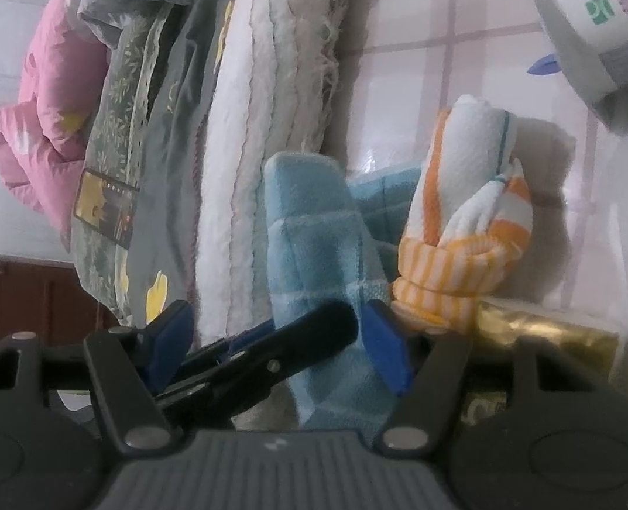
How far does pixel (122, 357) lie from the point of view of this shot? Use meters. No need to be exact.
About 0.08 meters
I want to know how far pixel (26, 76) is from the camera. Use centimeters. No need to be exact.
About 104 centimeters
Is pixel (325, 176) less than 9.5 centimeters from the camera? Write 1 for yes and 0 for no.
0
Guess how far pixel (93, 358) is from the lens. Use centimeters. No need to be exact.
About 8 centimeters
